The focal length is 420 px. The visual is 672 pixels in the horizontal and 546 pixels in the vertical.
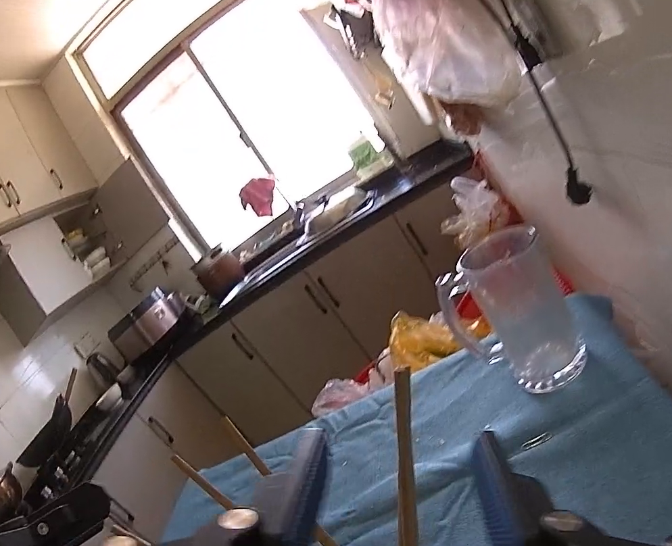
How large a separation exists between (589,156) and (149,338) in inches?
65.45

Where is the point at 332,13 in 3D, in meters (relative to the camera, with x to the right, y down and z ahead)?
(-0.045, -0.866, 1.189)

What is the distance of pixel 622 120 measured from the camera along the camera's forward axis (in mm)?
323

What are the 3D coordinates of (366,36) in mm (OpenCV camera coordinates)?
(85, -942, 1448)

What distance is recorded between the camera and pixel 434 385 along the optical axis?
0.482 meters

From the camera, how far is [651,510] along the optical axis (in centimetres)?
18.6

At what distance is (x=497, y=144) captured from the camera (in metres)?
0.896

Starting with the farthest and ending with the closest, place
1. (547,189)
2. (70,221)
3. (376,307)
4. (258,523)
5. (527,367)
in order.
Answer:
(70,221), (376,307), (547,189), (527,367), (258,523)

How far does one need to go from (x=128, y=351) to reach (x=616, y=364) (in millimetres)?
1809

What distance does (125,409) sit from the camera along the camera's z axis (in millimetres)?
1279

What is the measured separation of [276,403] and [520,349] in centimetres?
147.0

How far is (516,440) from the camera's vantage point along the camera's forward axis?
12.95 inches

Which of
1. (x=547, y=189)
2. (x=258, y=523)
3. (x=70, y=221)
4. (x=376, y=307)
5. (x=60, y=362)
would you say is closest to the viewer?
(x=258, y=523)

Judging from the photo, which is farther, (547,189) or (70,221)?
(70,221)

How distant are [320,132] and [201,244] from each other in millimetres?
851

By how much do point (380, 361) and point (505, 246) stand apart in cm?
57.3

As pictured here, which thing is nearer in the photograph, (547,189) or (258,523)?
(258,523)

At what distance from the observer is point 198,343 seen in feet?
5.333

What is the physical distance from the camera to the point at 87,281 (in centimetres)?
174.8

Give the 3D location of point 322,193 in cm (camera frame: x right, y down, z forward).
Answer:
(-6.8, -37.7, 195.0)

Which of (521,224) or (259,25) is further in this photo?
(259,25)

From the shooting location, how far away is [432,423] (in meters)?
0.425

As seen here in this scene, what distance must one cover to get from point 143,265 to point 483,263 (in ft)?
6.991
